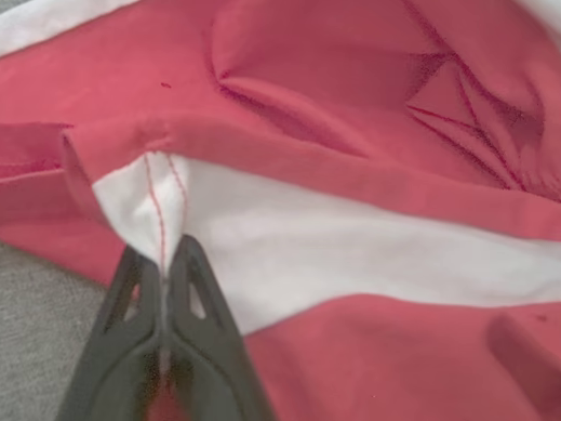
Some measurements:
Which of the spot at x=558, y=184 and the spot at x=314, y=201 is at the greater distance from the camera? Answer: the spot at x=558, y=184
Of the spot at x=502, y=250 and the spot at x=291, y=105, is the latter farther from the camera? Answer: yes
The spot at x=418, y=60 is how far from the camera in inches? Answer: 8.1 inches
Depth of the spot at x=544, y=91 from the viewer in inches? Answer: 7.2 inches
